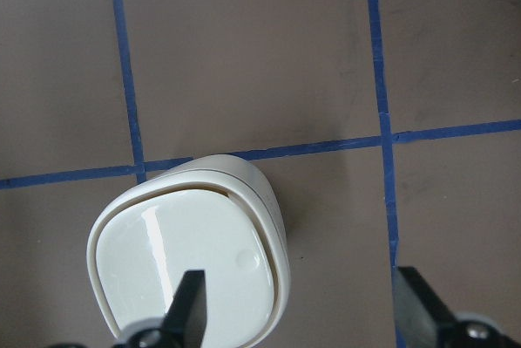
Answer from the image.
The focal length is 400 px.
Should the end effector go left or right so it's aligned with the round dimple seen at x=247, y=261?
left
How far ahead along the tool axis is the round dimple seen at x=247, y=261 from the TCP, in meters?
0.102
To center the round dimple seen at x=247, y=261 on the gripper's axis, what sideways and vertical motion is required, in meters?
0.026 to the left and 0.031 down
